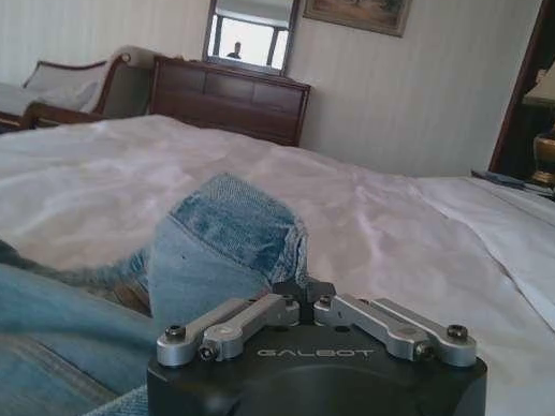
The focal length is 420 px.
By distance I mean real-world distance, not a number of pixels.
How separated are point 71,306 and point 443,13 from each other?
3.479 m

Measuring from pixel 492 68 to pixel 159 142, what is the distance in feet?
9.582

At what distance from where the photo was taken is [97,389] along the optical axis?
0.285 m

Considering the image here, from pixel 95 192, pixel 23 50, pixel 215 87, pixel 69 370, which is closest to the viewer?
pixel 69 370

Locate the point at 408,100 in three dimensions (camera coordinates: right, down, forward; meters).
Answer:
(1.038, -0.856, 3.282)

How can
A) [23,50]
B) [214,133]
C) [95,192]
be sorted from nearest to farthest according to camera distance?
[95,192], [214,133], [23,50]

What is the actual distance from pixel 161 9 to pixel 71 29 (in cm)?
78.9

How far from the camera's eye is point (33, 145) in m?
0.871

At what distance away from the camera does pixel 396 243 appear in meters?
0.723

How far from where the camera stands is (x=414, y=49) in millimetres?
3179

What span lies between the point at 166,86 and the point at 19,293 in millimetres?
2885

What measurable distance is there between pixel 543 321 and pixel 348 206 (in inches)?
18.29

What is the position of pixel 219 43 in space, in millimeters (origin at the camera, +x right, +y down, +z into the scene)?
(-458, -1308, 3280)

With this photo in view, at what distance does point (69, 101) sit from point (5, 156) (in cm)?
243.6

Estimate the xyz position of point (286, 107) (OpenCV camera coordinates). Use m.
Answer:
(0.062, -0.709, 2.941)

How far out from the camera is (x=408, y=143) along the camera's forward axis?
336.5 cm

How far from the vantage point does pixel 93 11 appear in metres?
3.340

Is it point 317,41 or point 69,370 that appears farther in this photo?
point 317,41

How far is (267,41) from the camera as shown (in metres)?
3.249

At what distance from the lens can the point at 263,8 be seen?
3183 mm

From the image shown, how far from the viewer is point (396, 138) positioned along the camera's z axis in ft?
11.046

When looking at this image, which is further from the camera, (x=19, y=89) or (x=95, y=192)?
(x=19, y=89)

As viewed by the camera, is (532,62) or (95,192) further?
(532,62)
